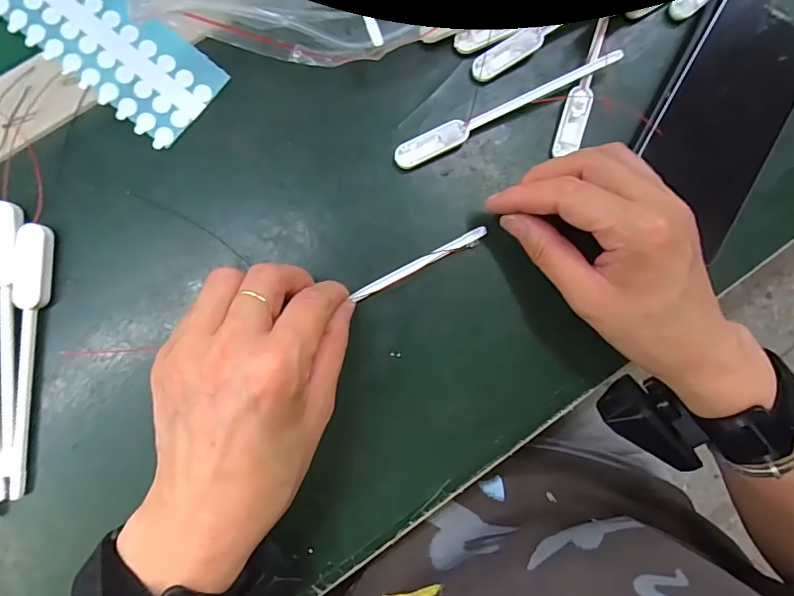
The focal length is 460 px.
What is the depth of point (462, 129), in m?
0.269
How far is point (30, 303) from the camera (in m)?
0.242
